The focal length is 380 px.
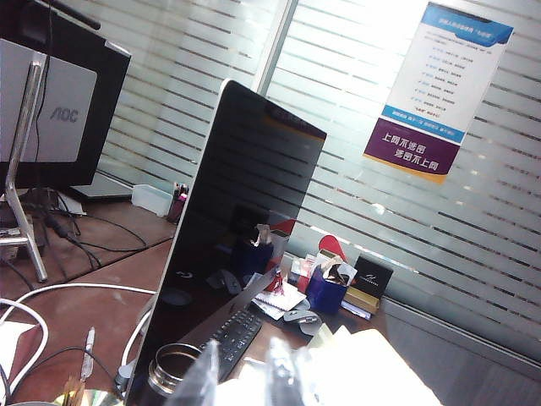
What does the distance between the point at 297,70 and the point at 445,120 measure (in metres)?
0.57

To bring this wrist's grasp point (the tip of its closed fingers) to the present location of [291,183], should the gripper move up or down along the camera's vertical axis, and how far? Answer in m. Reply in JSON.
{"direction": "up", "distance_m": 0.083}

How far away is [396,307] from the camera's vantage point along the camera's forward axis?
139.2cm

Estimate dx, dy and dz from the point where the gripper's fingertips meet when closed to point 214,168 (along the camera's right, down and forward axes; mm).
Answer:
(-69, -81, 375)

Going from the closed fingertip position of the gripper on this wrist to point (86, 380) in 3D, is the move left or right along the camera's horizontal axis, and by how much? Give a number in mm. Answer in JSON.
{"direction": "left", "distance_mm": 301}

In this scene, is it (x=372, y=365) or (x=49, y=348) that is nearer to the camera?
(x=372, y=365)

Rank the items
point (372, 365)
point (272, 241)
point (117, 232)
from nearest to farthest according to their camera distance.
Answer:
point (372, 365)
point (272, 241)
point (117, 232)

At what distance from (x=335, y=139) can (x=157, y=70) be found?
0.81 metres

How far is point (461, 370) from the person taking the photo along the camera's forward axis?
1.35 metres

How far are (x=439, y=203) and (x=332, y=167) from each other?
411mm

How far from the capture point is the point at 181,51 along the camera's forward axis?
62.50 inches

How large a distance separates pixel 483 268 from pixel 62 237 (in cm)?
136.4

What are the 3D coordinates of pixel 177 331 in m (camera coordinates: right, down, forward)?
(-0.145, 0.184, 0.557)

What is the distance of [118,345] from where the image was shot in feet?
2.41

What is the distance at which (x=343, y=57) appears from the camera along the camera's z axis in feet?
4.73

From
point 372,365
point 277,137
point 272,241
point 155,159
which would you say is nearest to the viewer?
point 372,365

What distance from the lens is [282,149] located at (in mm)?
706

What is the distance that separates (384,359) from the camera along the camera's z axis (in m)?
0.33

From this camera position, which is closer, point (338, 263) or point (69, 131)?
point (69, 131)

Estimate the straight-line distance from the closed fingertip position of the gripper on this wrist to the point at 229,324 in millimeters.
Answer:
878

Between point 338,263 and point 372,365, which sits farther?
point 338,263

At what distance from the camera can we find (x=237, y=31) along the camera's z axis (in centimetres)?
152.6

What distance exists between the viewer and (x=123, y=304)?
2.857 feet

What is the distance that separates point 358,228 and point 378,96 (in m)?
0.50

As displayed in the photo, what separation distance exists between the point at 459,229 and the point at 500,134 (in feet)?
1.17

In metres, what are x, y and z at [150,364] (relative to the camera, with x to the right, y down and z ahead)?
(-0.162, 0.206, 0.493)

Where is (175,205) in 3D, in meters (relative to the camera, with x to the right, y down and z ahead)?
(-0.408, 0.004, 1.531)
